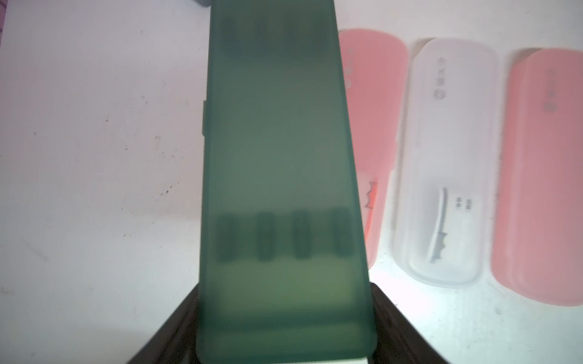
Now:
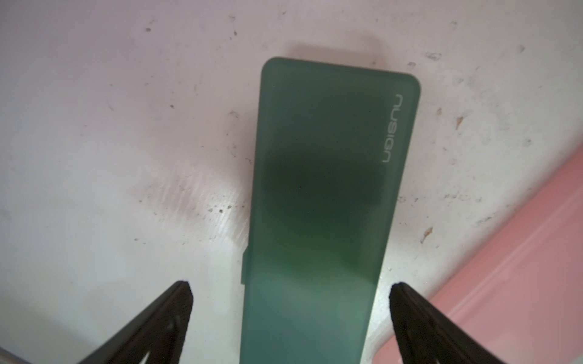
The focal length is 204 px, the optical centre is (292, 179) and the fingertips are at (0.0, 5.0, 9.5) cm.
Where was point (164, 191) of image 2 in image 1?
[137, 200]
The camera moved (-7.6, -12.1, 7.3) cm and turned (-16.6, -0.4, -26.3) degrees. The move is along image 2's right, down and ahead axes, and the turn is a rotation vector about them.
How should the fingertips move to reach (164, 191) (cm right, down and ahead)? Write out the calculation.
Match in image 1: (137, 200)
Lens distortion: small
Without the rotation = (137, 200) rotated by (16.6, 0.4, 26.3) degrees = (150, 67)
Shift in y = 67 - 191 = -124 px
Pixels from centre = 67 - 179 = -112 px
Depth = (focal length * move down - pixels from centre * move ahead) / shift = (204 * (-12.1) - (-112) * 7.3) / (-124) = (-2468.4 - (-817.6)) / (-124) = -1650.8 / (-124) = 13.3 cm
Right of the camera = (x - centre x) * depth / focal length = (164 - 292) * 13.3 / 204 = -8.3 cm
Down from the camera = (y - centre y) * depth / focal length = (191 - 179) * 13.3 / 204 = 0.8 cm
Offset = (right, down, depth) - fingertips = (-8.3, 0.8, 13.3) - (0.0, 5.0, 9.5) = (-8.3, -4.2, 3.8) cm
Between the fingers? no
